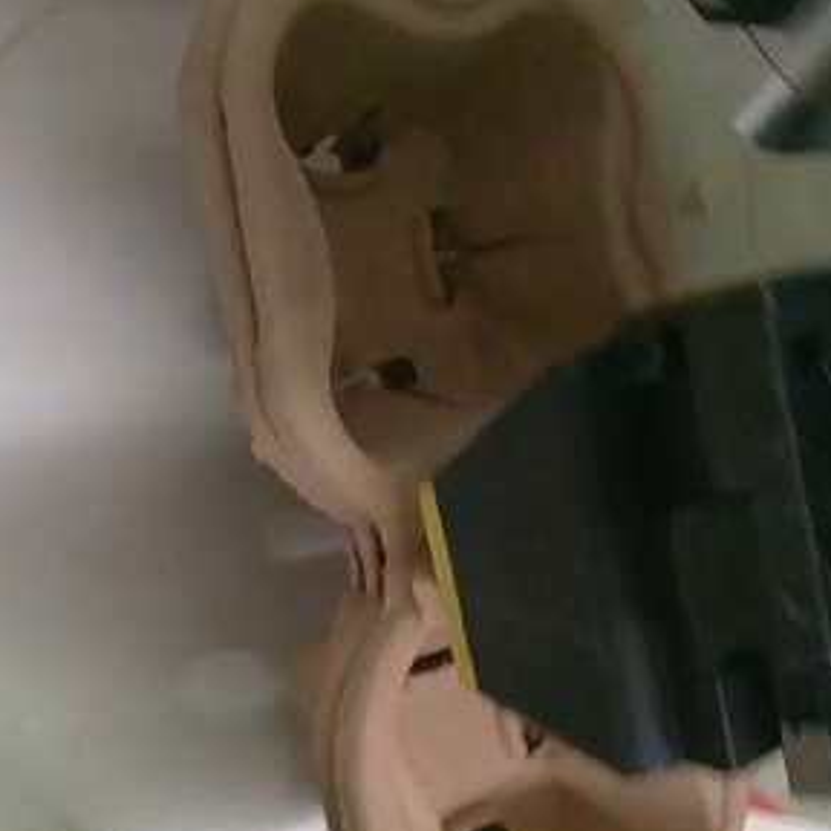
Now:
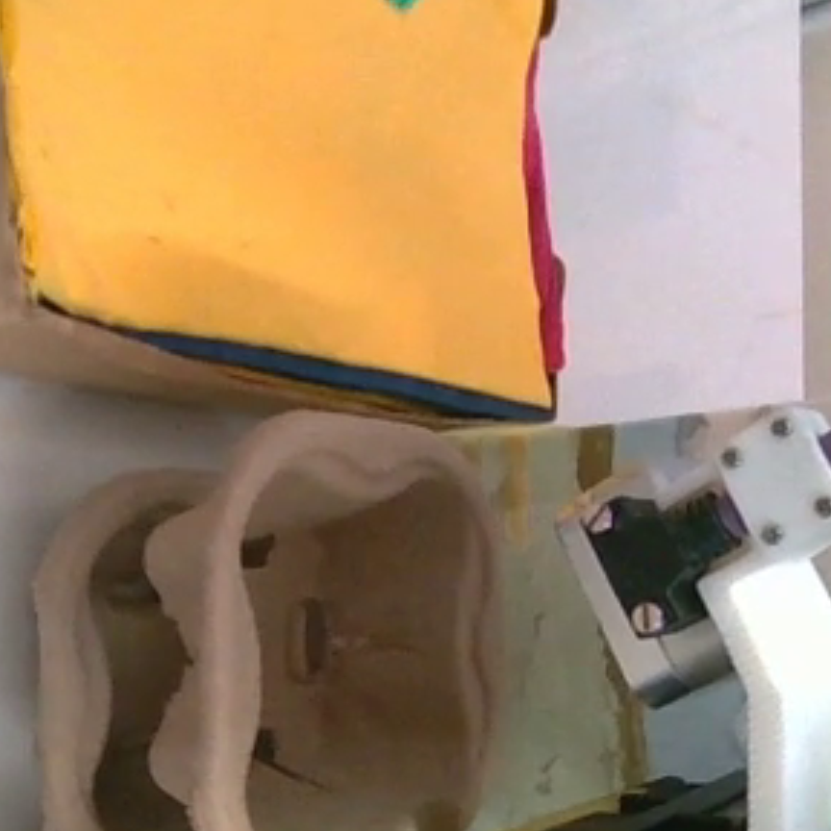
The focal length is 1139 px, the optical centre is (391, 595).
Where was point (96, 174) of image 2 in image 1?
out of view
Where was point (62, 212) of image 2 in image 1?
out of view
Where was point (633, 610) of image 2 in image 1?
moved
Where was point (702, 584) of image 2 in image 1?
moved
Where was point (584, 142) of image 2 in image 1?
out of view
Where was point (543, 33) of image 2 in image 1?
out of view
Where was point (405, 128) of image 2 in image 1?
out of view
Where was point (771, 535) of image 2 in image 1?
out of view
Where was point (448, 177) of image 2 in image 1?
out of view
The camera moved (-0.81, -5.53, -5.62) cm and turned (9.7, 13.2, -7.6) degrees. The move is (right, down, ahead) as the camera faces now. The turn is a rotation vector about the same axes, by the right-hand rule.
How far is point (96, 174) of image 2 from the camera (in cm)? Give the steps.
Same point in image 1: out of view, so can't triangulate
Depth by eye: about 26.5 cm
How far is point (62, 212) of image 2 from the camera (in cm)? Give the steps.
Same point in image 1: out of view, so can't triangulate
Depth by eye: about 25.5 cm
